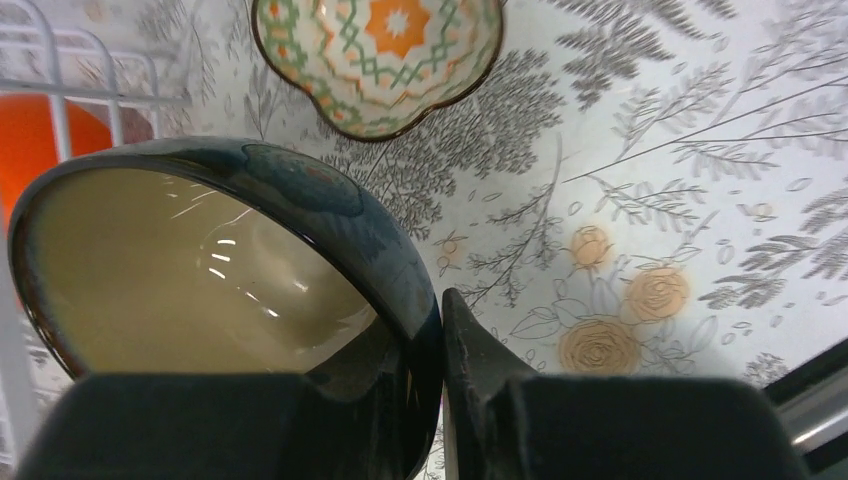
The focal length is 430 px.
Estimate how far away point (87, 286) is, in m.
0.136
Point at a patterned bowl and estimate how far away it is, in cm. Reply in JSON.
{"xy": [375, 60], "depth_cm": 19.6}
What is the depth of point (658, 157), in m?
0.190
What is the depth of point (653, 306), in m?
0.208
